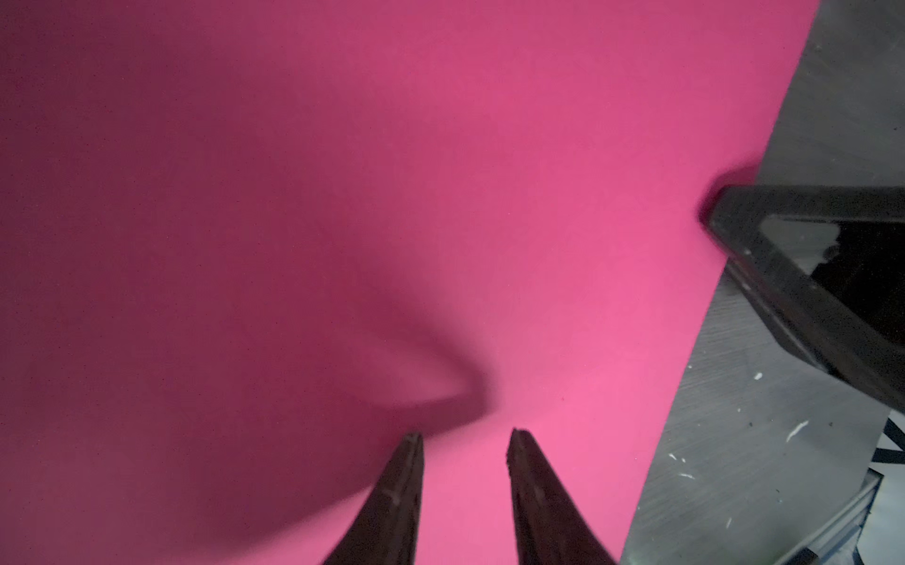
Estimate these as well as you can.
How far off is the pink paper seen at (350, 228) from the fingertips in each gripper direction? I need it in cm. Round it.
2 cm left, 6 cm up and 1 cm forward in the hand's frame.

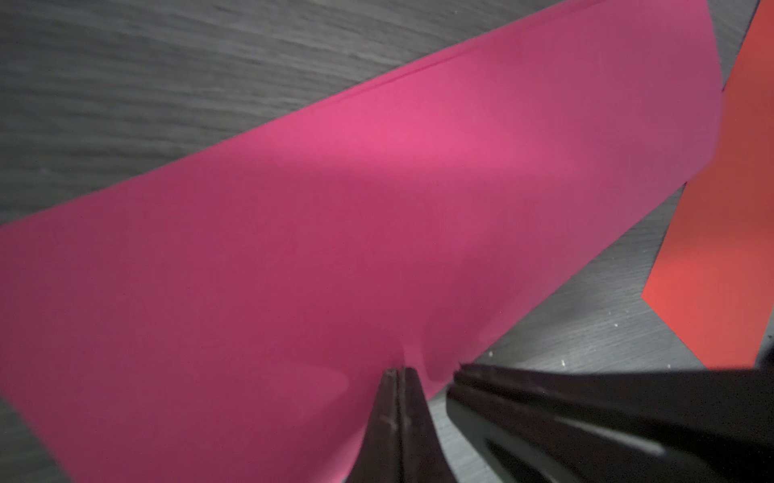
How far off is the pink paper seen at (216, 299) from the fingertips in each gripper direction? I need it in cm. Round it.
5 cm left, 4 cm up and 1 cm back in the hand's frame.

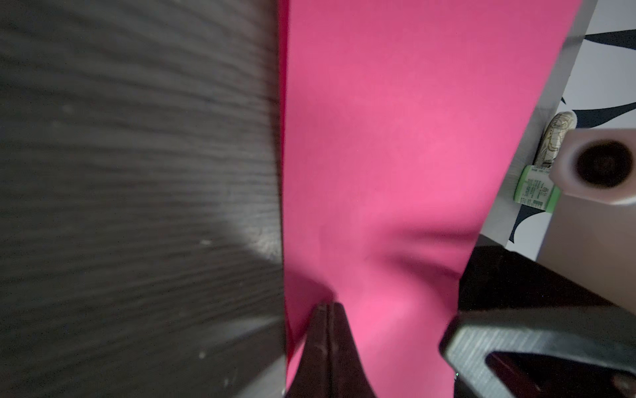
How far off is the pink paper seen at (416, 80) from the fingertips in each gripper direction? I need it in cm. Round it.
3 cm right, 9 cm up and 1 cm forward in the hand's frame.

